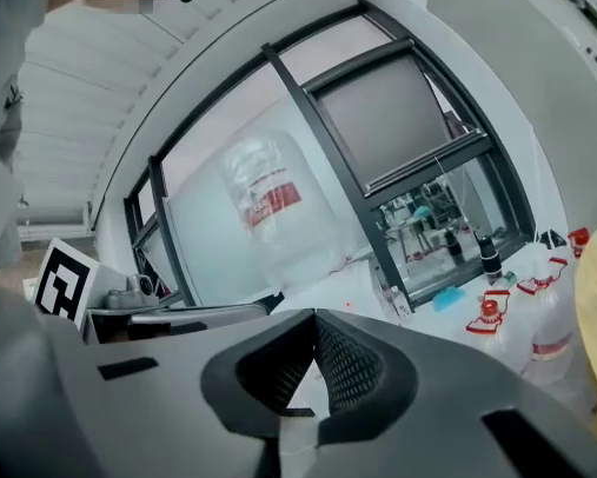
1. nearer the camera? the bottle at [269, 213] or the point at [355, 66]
the bottle at [269, 213]
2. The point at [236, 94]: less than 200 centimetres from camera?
yep
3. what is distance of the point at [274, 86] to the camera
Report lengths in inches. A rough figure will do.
43 inches
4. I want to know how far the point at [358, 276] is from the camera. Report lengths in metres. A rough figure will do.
0.42 metres
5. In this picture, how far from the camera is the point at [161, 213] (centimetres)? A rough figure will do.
163 centimetres
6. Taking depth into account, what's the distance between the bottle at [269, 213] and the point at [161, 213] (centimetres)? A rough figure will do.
181 centimetres
